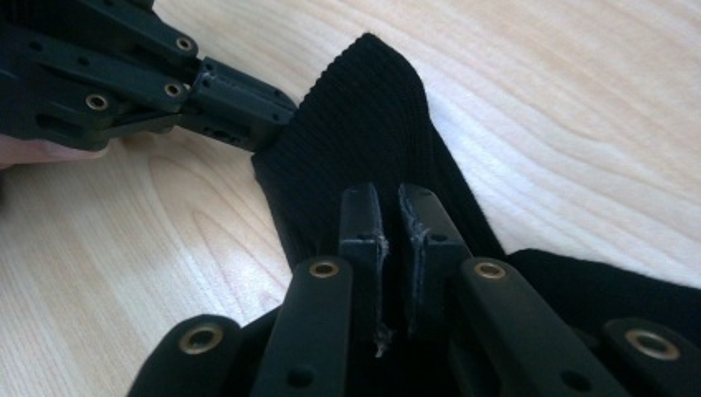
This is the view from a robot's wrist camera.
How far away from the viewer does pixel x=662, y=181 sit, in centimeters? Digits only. 12.6
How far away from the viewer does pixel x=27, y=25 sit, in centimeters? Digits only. 10.7
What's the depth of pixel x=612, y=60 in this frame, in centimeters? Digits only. 14.5
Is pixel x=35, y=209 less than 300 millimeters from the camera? Yes
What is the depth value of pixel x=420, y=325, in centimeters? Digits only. 8.1
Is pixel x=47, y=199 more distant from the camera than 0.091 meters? Yes
